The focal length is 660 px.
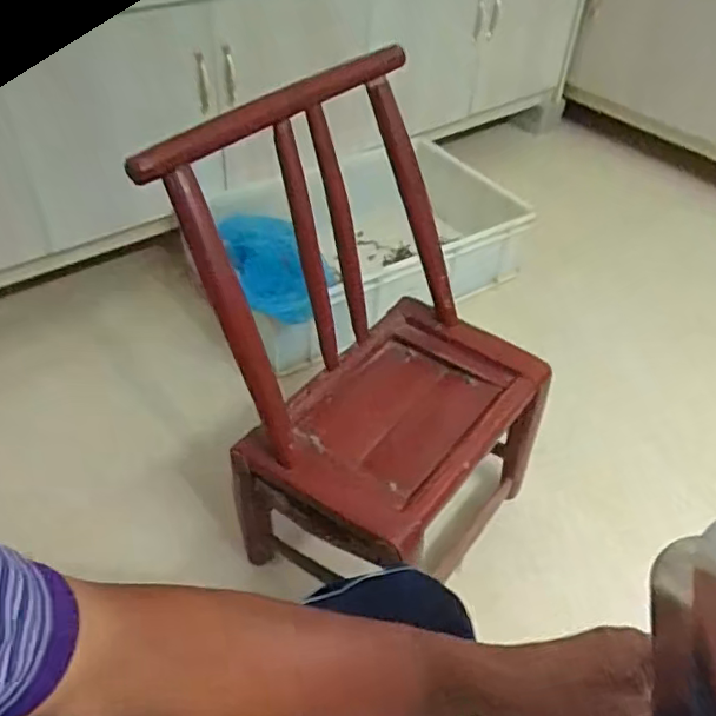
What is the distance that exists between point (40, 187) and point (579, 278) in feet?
3.961

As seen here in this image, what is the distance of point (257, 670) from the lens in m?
0.397

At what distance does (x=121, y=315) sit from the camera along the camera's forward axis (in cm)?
151.2

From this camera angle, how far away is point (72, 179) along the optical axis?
4.319ft

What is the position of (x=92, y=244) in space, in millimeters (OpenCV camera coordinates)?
(-577, -247, 1436)

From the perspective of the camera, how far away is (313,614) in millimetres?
431

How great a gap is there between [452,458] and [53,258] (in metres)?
1.082

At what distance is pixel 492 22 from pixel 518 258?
0.550m

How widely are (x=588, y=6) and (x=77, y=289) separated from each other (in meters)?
1.517

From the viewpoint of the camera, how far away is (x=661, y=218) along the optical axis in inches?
66.99

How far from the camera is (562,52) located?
1861 millimetres

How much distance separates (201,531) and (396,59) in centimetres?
78.7

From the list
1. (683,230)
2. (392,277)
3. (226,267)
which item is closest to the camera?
(226,267)

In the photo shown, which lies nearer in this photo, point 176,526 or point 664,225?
point 176,526

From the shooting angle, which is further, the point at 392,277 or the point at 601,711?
the point at 392,277

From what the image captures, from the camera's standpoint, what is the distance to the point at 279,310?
1.197 m

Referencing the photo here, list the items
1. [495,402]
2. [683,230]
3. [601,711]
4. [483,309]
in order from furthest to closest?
[683,230] > [483,309] > [495,402] > [601,711]

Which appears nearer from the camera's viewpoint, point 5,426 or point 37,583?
point 37,583

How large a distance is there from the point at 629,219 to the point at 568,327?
0.399 m

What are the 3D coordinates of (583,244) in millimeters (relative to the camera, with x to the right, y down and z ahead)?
(552, -278, 1616)

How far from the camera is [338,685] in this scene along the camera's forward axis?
1.327 ft

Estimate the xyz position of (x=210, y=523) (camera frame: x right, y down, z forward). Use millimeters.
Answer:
(-248, 278, 1108)

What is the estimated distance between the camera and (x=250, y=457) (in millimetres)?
850
